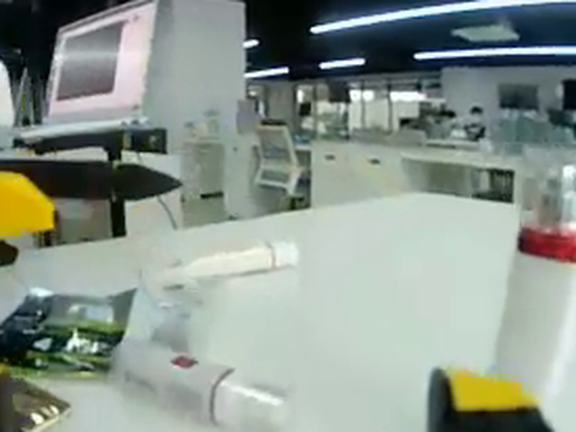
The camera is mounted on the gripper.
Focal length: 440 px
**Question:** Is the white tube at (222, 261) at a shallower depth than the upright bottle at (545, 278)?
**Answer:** no

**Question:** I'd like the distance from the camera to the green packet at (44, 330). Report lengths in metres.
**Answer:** 0.32

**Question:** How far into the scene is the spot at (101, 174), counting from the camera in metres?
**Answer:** 0.28

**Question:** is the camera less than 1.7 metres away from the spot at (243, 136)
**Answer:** no

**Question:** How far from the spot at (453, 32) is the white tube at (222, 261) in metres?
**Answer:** 5.42

